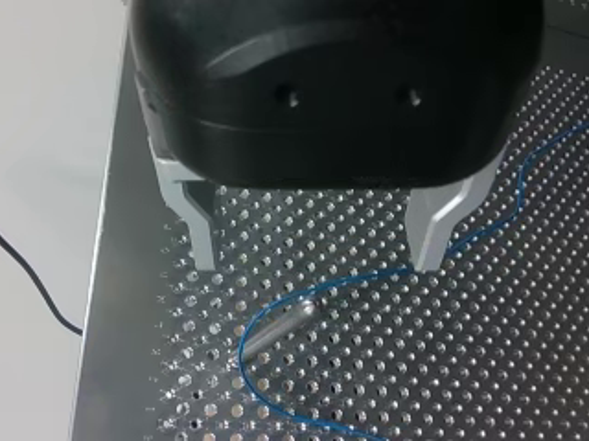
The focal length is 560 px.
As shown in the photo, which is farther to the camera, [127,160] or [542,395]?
[542,395]

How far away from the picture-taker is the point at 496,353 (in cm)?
51.0

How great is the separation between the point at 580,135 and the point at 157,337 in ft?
1.749

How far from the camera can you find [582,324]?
554 mm

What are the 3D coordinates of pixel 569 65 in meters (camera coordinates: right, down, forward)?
(0.337, -0.190, 0.708)

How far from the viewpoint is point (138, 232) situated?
1.425ft

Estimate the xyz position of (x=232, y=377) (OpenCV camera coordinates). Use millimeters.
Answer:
(-47, 119, 418)

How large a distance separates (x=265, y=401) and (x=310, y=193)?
0.186 m

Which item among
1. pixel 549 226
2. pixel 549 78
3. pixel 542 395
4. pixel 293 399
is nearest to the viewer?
pixel 293 399

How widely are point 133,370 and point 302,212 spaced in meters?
0.196

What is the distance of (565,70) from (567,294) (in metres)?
0.296

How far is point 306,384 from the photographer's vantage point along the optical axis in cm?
43.6

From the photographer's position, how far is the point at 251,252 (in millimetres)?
460

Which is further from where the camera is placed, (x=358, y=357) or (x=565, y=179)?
(x=565, y=179)

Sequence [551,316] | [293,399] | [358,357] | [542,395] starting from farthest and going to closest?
[551,316]
[542,395]
[358,357]
[293,399]

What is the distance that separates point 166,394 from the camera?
0.397 m

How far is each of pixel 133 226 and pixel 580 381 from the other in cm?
42.8

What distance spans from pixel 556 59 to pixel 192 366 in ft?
1.894

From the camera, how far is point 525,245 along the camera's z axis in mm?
571

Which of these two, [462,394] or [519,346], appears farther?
[519,346]

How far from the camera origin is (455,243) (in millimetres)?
538

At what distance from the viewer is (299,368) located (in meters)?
0.439

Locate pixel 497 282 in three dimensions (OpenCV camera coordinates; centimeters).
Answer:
(19.3, 5.9, 54.0)
